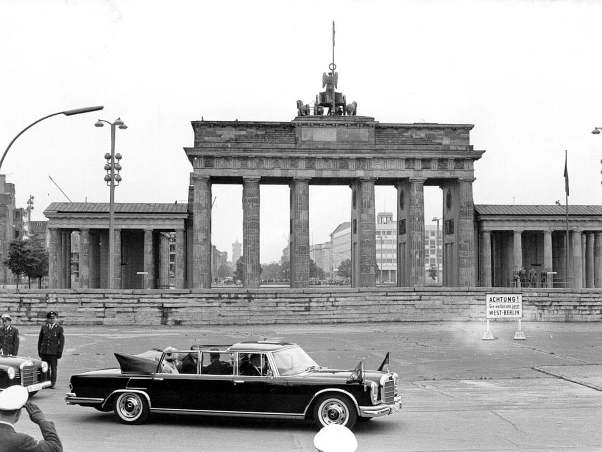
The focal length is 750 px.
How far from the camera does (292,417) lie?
13399 millimetres

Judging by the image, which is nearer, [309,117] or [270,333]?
[270,333]

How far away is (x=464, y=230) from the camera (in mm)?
62320

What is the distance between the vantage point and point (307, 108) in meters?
62.7

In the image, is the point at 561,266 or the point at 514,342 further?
the point at 561,266

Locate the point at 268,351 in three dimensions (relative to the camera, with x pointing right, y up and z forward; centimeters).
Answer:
(-60, -233, 1399)

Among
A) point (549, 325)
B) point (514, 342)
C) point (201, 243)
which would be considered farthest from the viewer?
point (201, 243)

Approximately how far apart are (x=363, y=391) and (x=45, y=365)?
25.3 ft

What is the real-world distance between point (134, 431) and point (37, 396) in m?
5.09

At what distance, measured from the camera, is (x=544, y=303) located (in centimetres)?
4104

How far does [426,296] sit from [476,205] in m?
26.8

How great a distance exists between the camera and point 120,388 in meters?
14.1

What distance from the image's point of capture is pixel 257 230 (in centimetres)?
6138

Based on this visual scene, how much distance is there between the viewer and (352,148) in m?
61.1

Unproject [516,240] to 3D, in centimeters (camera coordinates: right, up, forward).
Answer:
(1863, -124, 6484)

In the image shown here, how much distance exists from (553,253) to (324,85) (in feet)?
86.5

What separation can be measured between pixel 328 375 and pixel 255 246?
47.4 metres

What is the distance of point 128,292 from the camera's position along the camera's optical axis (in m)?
39.6

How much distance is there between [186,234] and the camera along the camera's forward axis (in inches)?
2512

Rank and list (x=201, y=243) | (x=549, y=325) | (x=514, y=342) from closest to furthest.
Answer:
(x=514, y=342)
(x=549, y=325)
(x=201, y=243)

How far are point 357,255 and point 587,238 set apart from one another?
2261cm

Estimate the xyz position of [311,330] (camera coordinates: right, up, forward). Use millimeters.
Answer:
(517, -4957, 35468)
